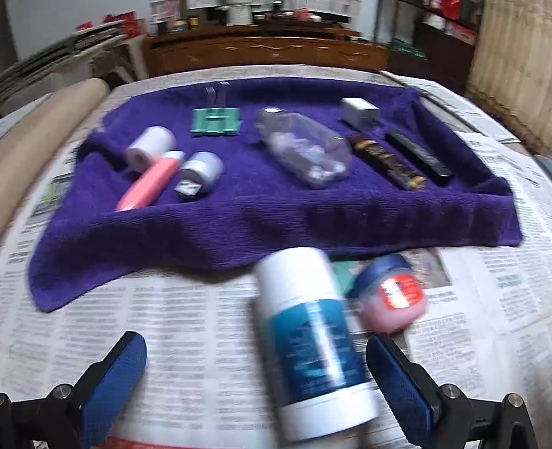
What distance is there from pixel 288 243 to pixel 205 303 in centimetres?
5.4

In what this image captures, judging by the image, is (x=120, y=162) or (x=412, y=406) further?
(x=120, y=162)

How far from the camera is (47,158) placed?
239mm

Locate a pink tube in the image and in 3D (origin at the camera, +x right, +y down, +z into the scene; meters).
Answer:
(150, 186), at (-0.083, -0.027, 0.166)

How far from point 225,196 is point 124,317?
3.97 inches

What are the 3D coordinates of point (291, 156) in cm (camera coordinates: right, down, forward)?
(1.2, -4.9, 19.1)

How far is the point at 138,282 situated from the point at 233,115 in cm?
17.1

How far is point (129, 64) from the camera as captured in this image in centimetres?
148.1

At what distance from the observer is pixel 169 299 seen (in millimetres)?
131

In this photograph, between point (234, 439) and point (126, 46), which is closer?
point (234, 439)

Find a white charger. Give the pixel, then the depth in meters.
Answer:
(358, 112), 0.243 meters

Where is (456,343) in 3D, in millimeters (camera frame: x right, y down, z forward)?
(105, 63, 117)

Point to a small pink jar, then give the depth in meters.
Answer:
[390,300], 0.115 meters

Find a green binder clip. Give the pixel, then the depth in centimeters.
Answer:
(216, 121), 23.5 centimeters

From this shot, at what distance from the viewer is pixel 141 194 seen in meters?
0.159

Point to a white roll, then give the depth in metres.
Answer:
[151, 147], 0.184 metres

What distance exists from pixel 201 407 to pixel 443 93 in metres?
0.666

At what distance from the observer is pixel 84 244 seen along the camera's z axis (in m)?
0.121

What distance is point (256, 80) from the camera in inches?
10.65

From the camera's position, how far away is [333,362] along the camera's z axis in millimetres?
85

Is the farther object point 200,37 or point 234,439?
point 200,37

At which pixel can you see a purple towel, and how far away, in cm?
(261, 226), 13.2 cm

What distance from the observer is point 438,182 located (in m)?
0.205
